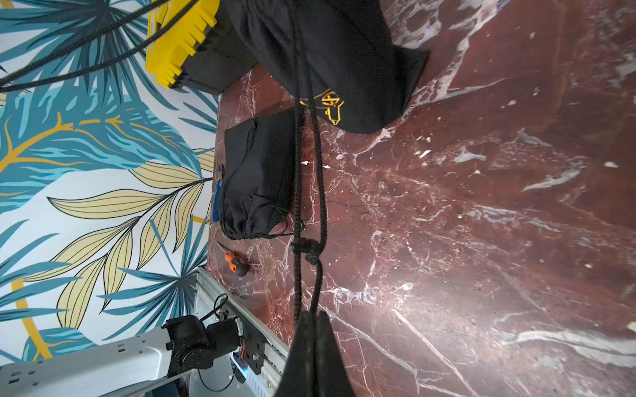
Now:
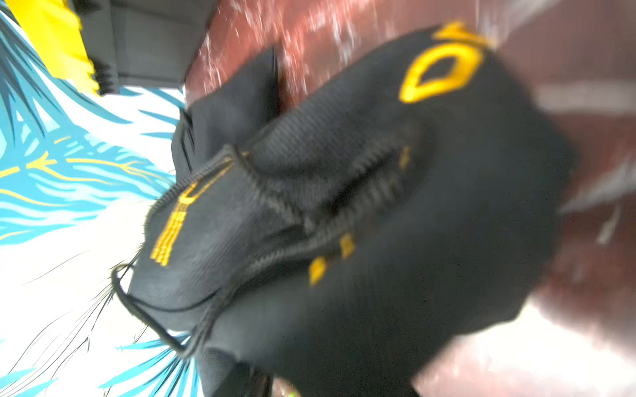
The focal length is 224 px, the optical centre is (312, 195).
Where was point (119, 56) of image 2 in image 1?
[195, 70]
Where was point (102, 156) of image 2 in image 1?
[152, 126]
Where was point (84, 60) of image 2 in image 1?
[177, 67]
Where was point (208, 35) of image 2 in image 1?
[251, 71]
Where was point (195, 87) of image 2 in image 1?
[231, 98]
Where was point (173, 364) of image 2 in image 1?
[159, 298]
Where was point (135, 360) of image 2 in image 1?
[133, 284]
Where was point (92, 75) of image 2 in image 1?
[176, 76]
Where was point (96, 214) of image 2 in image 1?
[138, 164]
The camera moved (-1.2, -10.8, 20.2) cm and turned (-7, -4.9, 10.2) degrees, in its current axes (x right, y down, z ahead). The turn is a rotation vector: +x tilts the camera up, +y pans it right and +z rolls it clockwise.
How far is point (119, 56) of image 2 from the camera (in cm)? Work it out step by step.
In image 1: (195, 70)
Lens distortion: small, but non-square pixels can throw off triangulation
Depth by eye: about 29.9 cm
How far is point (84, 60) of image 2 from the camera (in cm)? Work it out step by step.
In image 1: (177, 67)
Lens distortion: small, but non-square pixels can throw off triangulation
Depth by eye: about 28.5 cm
